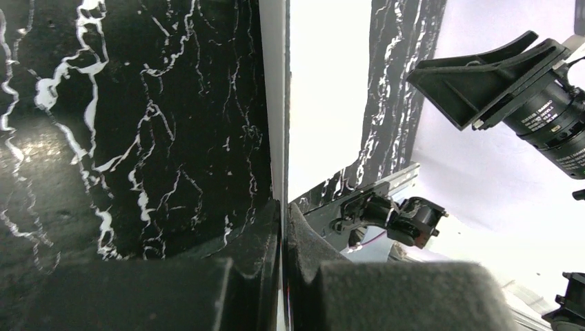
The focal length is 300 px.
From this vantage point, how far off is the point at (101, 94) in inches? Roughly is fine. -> The point at (101, 94) sits about 9 inches away.
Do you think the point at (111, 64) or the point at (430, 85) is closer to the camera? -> That would be the point at (111, 64).
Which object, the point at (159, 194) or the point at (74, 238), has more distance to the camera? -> I think the point at (159, 194).
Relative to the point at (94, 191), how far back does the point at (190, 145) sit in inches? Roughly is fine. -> Looks like 2 inches.
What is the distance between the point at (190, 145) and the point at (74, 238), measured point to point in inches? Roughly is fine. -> 5 inches or so.
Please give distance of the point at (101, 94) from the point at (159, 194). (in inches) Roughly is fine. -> Just about 4 inches.
